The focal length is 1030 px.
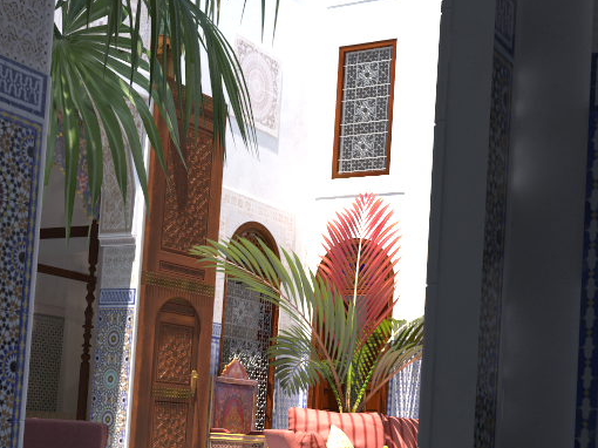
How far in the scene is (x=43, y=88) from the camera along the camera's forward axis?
7.64ft

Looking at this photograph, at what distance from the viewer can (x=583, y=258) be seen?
1600 mm

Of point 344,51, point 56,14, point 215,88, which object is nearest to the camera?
point 215,88

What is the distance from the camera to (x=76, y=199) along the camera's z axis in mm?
9467

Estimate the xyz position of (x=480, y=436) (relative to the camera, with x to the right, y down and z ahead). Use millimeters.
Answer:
(282, 331, 1564)

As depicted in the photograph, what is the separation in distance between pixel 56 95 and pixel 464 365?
3099 mm

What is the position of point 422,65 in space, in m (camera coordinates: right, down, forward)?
(0.86, -1.08, 7.26)

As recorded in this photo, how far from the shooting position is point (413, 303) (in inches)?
273

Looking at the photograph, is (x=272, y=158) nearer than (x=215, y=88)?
No

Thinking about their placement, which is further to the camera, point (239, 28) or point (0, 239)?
point (239, 28)

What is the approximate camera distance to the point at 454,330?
1.39 metres

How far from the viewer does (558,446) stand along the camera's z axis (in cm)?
157

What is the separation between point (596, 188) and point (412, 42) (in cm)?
585

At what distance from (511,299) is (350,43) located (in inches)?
241

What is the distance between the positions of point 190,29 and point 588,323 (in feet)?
4.97

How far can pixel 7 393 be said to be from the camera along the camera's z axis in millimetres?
2172

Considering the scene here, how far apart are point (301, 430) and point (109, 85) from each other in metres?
2.32

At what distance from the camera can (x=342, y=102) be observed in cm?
760

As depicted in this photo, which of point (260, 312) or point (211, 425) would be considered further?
point (260, 312)

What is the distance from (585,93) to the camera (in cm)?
167

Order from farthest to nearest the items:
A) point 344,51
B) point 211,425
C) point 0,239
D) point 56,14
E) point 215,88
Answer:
point 344,51, point 211,425, point 56,14, point 215,88, point 0,239

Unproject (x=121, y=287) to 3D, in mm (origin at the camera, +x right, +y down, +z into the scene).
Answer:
(-1009, 372, 5966)

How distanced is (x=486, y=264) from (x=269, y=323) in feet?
18.2
